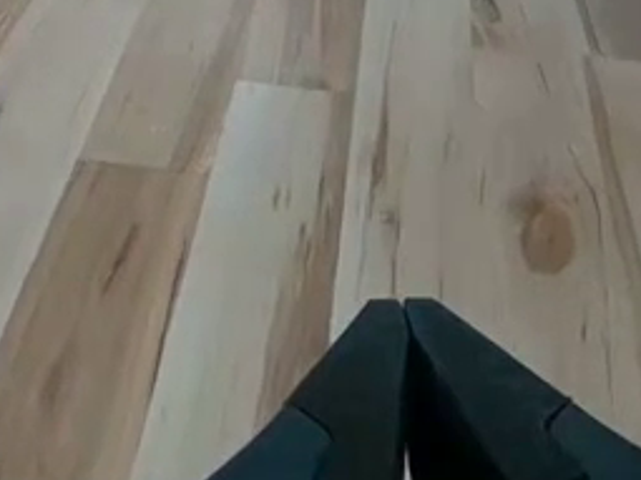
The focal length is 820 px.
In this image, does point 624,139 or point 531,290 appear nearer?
point 531,290

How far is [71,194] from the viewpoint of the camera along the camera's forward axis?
256mm

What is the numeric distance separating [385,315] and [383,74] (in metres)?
0.218

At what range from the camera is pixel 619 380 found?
8.91 inches

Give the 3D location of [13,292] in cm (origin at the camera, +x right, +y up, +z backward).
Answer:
(-8.6, -1.5, -23.1)

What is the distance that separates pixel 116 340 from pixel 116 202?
0.051 metres

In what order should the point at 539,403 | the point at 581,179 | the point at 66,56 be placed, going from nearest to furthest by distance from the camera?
the point at 539,403
the point at 581,179
the point at 66,56

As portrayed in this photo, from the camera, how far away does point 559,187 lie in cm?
27.3

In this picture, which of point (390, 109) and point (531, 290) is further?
point (390, 109)

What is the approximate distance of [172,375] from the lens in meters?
0.218

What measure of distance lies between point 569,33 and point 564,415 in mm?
290

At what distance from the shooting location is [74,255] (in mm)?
241

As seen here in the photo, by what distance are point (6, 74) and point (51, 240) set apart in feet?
0.268

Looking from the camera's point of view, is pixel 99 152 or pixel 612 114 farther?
pixel 612 114

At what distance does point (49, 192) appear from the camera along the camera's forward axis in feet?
0.837

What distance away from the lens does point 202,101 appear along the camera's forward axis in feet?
0.942

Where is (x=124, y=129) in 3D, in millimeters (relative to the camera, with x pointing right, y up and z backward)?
(-66, 38, -276)

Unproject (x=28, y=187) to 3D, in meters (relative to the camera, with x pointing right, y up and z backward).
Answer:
(-0.091, 0.017, -0.256)

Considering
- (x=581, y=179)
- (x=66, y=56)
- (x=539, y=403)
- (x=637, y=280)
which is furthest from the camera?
(x=66, y=56)

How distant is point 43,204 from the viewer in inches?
9.91

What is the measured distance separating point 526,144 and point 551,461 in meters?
0.234

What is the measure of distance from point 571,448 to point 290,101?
23.7cm

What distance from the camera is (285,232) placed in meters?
0.252
